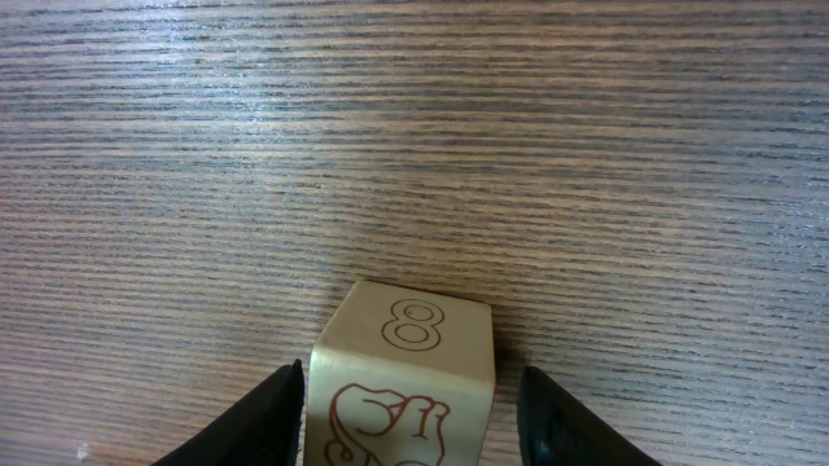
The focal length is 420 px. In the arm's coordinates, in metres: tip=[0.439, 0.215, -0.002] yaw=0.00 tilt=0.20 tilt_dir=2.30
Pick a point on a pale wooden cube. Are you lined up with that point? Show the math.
Pale wooden cube: pixel (402, 377)
Going straight down, the gripper lands at: (409, 386)
Gap right in the image ≈ 0.001 m
Gap up in the image ≈ 0.017 m
Image right, in the arm's axes = (cos(yaw), sin(yaw)) = (cos(0.00), sin(0.00)) = (1.000, 0.000)
Image up, in the arm's axes = (-sin(yaw), cos(yaw)) = (0.000, 1.000)
Move = gap right × image right + gap up × image up = 0.001 × (1.000, 0.000) + 0.017 × (0.000, 1.000) = (0.001, 0.017) m
Goal = tip + move = (0.439, 0.215) + (0.001, 0.017) = (0.440, 0.232) m
Length of the move = √(0.001² + 0.017²) = 0.017 m
Lined up (within 0.02 m)? 0.017 < 0.02, so yes
